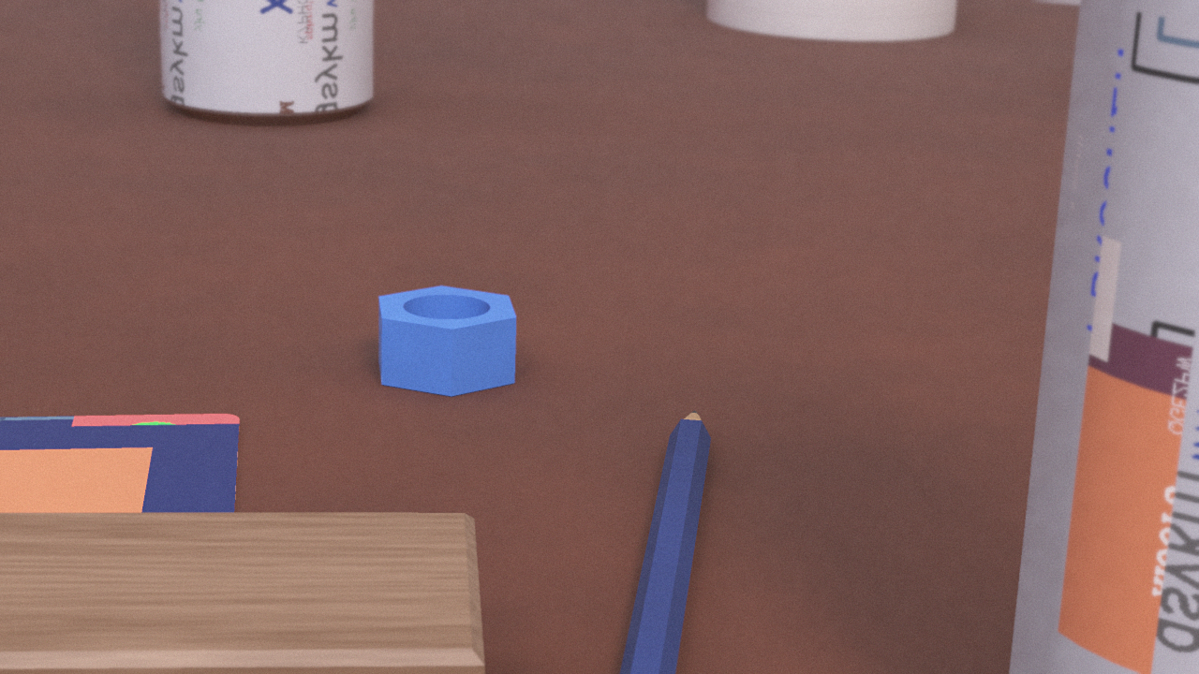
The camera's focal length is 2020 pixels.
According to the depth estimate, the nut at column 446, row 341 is 15.0in from the camera.
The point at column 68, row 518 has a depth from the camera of 10.4in.
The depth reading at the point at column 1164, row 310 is 8.1in.
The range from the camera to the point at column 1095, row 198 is 8.4in.
